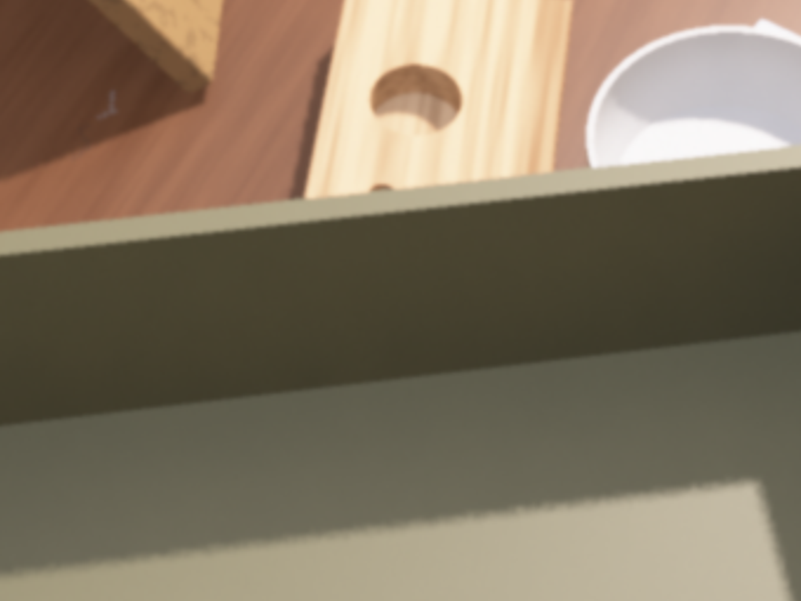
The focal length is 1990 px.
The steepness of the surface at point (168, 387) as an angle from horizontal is 90 degrees.
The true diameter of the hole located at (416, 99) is 2 cm.
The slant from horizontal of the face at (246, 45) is 0 degrees.
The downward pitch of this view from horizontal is 54 degrees.
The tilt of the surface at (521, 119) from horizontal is 0 degrees.
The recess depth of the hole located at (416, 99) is 1 cm.
